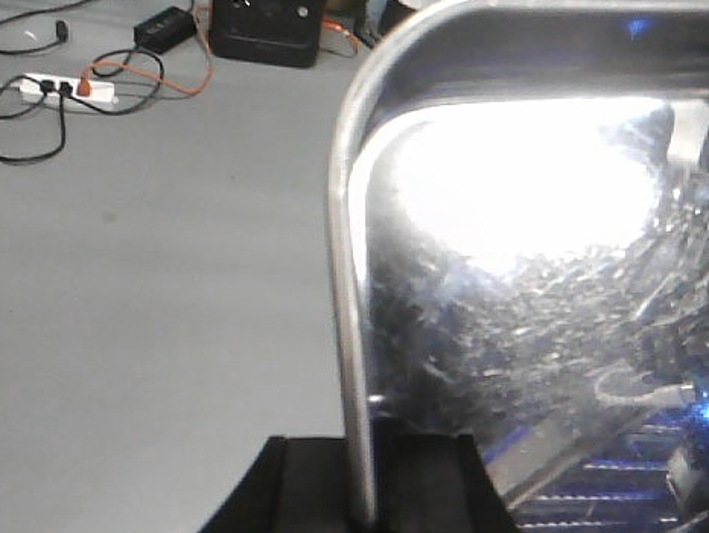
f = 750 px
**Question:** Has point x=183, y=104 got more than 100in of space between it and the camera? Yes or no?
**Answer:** no

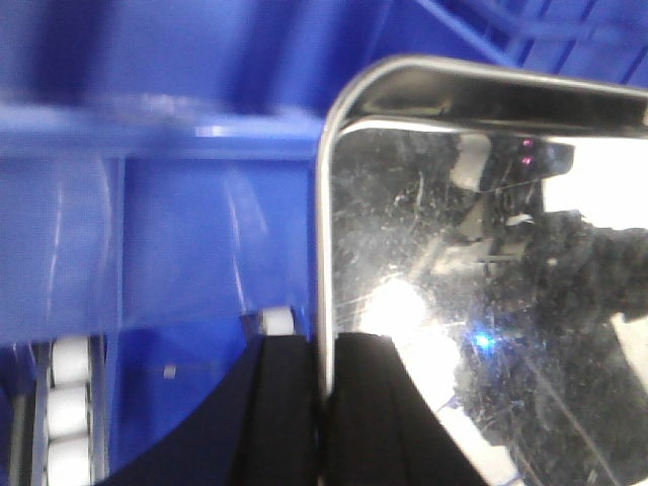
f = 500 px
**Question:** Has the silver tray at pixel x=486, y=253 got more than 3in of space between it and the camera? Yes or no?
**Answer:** yes

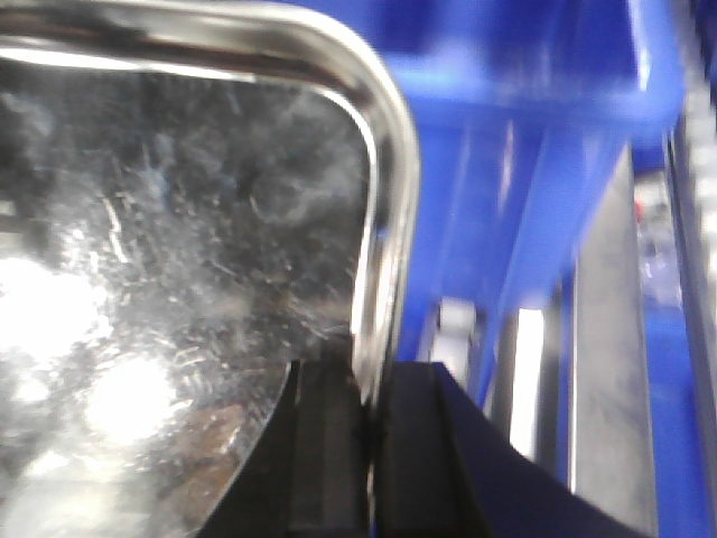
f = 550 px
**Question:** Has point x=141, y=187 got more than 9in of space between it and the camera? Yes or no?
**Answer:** no

